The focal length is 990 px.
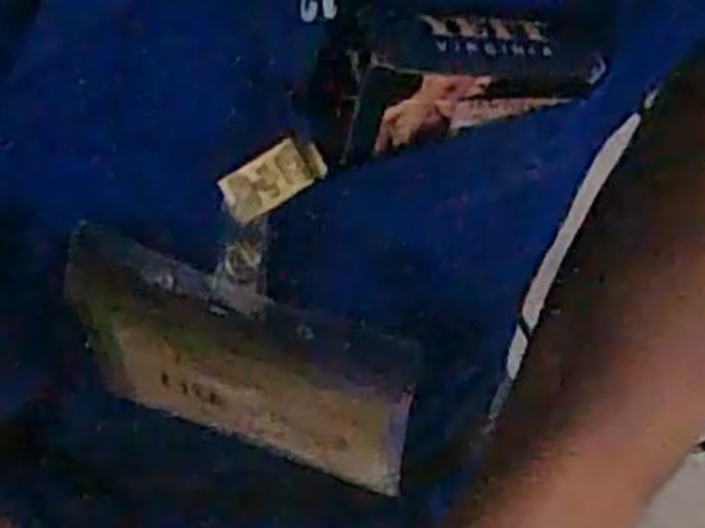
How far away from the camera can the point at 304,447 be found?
0.30 m

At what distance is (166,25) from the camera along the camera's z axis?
0.21 m

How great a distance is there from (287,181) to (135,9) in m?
0.05

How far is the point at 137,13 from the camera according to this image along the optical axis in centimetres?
21.0

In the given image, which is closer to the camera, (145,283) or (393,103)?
(393,103)

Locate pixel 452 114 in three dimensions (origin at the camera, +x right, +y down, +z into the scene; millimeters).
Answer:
(21, -32, 211)

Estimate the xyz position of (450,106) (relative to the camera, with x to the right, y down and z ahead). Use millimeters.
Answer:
(21, -33, 209)

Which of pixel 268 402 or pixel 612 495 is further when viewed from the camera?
pixel 268 402

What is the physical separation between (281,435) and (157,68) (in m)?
0.13

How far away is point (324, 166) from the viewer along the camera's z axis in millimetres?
219

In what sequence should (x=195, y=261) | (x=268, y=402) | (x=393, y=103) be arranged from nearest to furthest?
(x=393, y=103), (x=195, y=261), (x=268, y=402)

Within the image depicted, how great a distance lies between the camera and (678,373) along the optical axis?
25.8cm

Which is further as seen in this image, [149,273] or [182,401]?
[182,401]

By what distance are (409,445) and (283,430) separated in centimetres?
4.8

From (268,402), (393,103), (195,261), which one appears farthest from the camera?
(268,402)

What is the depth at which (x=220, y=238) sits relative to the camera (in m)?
0.24

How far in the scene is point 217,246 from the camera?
24.7 cm

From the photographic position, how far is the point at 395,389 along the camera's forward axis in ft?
0.83

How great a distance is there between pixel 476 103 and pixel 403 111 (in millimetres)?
16

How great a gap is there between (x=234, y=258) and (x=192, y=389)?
0.219 ft

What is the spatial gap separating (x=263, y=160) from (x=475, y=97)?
0.161 ft

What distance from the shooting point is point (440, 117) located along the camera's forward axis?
0.21 m

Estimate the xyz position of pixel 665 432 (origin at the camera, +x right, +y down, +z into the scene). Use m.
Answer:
(0.078, 0.042, 0.245)
